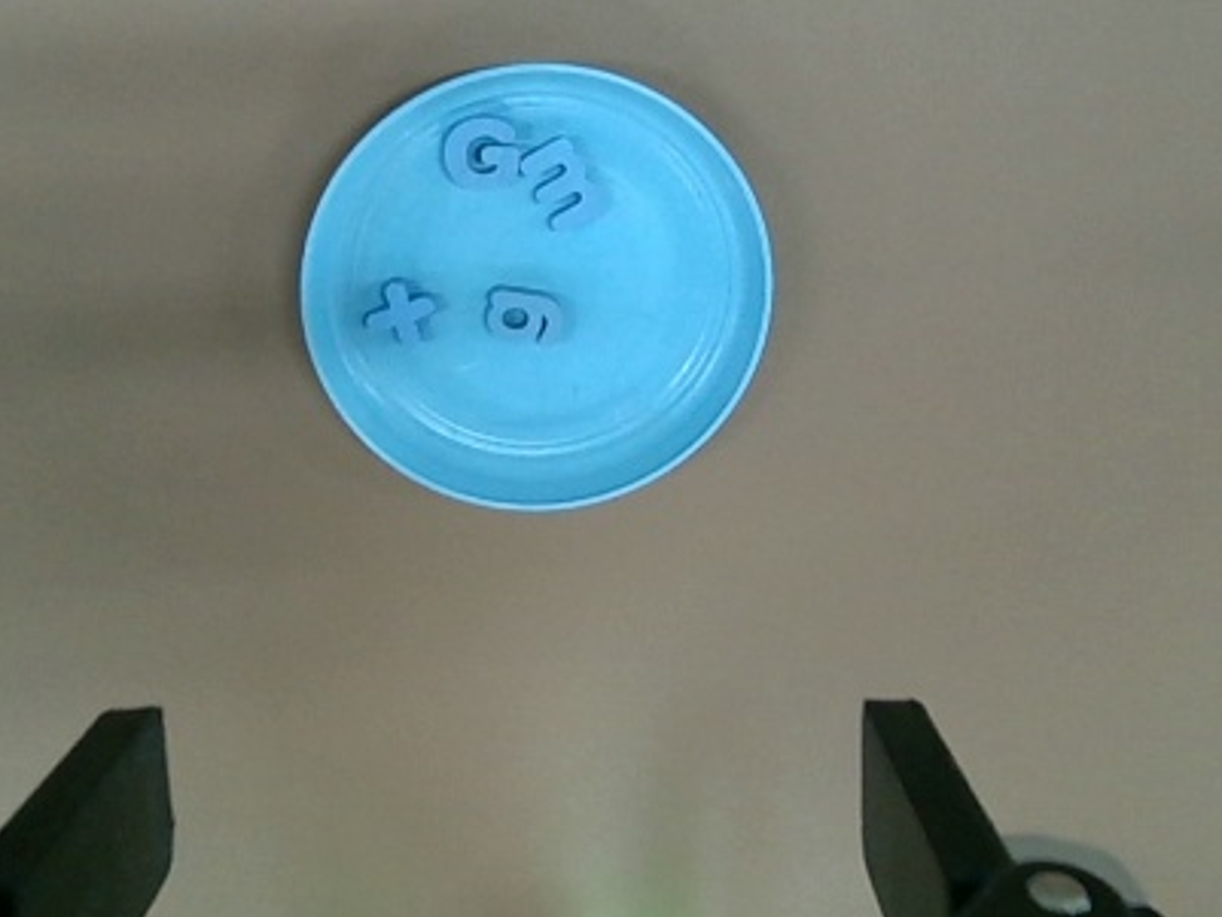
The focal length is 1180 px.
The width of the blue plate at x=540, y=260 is 20 centimeters.
